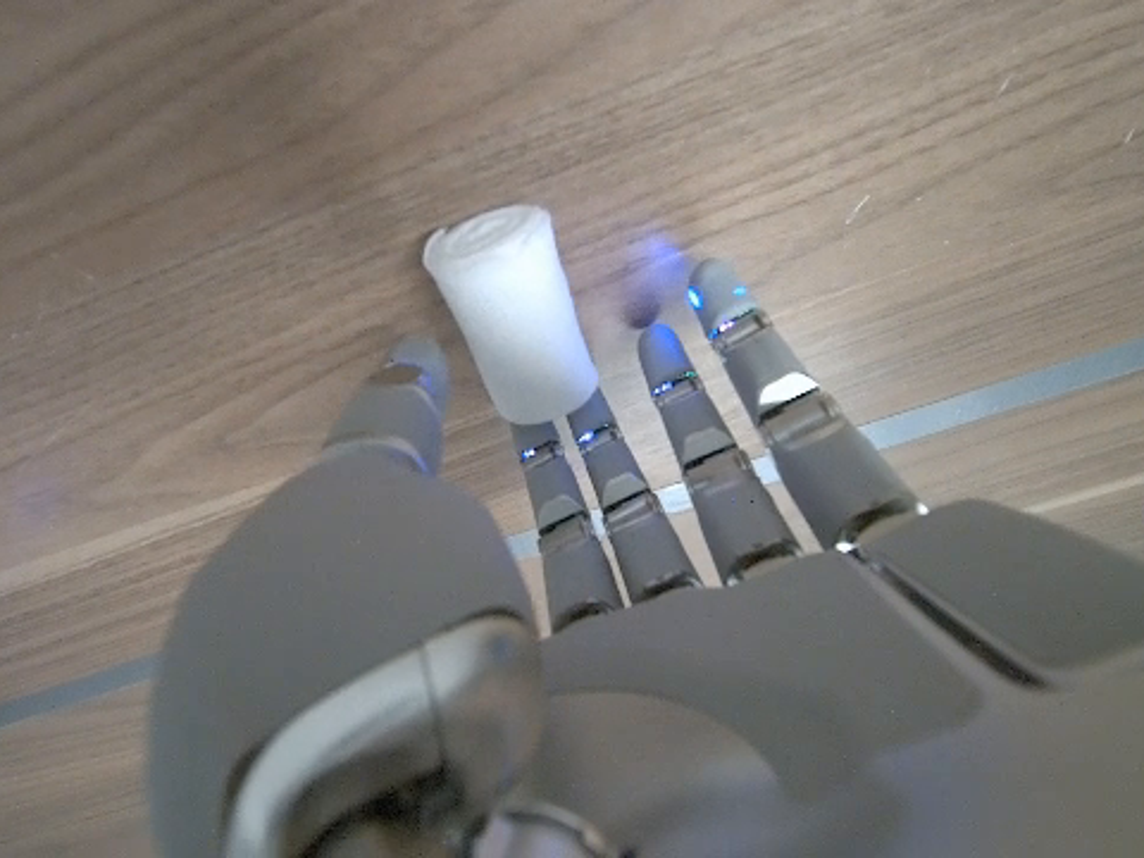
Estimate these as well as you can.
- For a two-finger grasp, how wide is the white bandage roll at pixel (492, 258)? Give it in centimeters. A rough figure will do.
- ~3 centimeters.
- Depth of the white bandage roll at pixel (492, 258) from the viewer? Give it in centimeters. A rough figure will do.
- ~13 centimeters.
